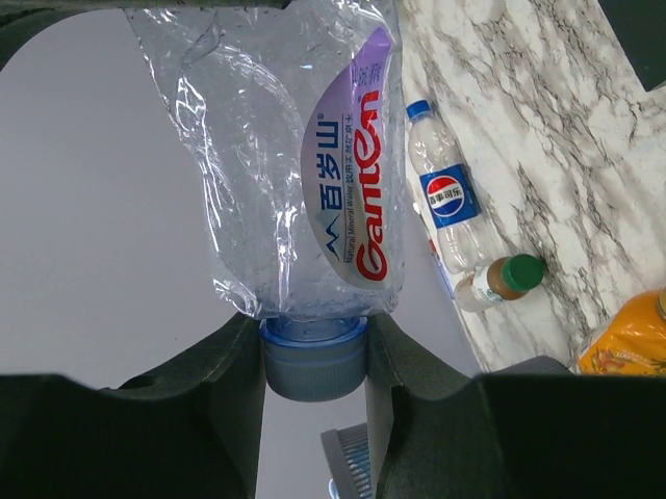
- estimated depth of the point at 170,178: 74 centimeters
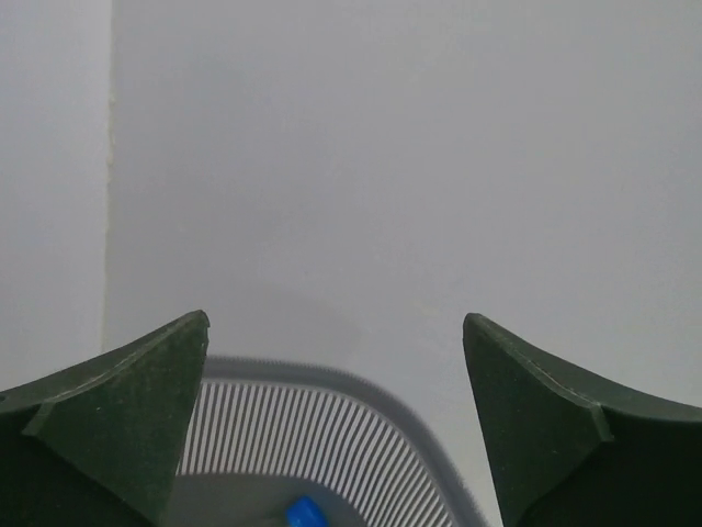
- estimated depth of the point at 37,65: 30 centimeters
